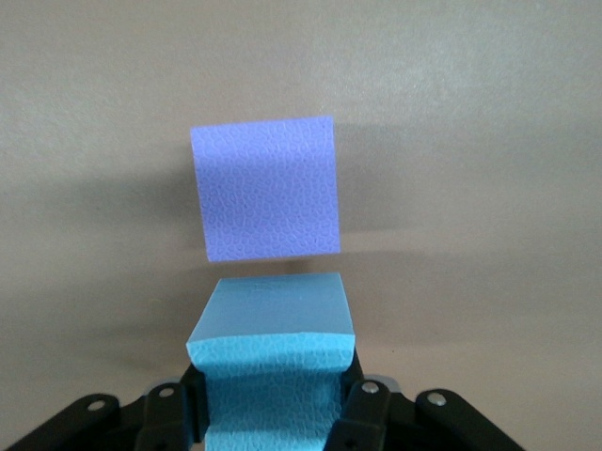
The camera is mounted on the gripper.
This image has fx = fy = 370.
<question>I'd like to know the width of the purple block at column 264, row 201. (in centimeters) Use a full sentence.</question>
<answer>The true width of the purple block at column 264, row 201 is 5.8cm.</answer>
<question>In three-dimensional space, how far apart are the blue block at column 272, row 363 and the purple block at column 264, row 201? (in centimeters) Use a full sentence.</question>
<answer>The distance from the blue block at column 272, row 363 to the purple block at column 264, row 201 is 6.5cm.</answer>
